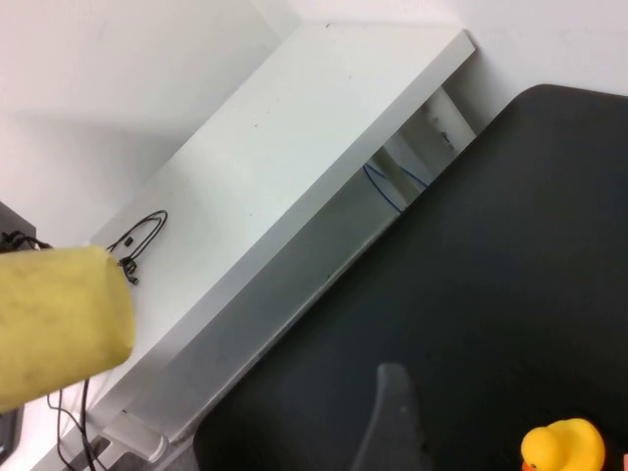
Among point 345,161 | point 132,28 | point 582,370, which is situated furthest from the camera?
point 132,28

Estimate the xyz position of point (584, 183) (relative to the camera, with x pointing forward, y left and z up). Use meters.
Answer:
(0.533, -0.247, 0.054)

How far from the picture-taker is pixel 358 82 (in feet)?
2.81

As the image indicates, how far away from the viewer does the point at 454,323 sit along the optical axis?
1.712 feet

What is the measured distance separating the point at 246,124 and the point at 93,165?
369 mm

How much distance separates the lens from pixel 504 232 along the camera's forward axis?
556 mm

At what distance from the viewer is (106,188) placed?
124.8 centimetres

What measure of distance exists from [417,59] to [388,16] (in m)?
0.14

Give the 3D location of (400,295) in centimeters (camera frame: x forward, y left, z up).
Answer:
(59.1, -9.3, -5.1)

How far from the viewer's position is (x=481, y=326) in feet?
1.65

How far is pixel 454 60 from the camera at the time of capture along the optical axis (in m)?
0.77

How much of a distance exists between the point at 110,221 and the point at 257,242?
0.55 metres

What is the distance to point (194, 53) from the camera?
1199mm

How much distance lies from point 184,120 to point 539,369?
97.7cm

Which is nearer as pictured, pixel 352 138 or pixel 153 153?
pixel 352 138

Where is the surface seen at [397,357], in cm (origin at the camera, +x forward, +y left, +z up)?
(54.0, -8.2, -10.3)

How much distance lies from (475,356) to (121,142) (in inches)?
37.16

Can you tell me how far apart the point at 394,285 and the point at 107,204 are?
0.84m

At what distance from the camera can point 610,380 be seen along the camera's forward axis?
0.41 meters

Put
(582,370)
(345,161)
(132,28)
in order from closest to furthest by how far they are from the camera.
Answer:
(582,370)
(345,161)
(132,28)

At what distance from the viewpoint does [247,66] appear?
1251 millimetres

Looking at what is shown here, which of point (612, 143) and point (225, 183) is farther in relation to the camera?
point (225, 183)

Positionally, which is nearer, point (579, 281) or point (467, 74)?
point (579, 281)
